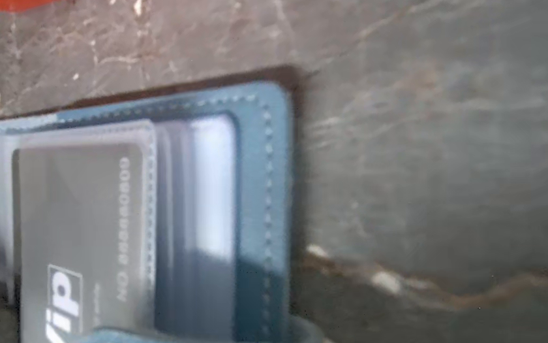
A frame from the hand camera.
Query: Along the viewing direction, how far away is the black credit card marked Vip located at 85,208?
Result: I'd say 90 millimetres.
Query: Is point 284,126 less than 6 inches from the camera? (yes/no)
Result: Yes.
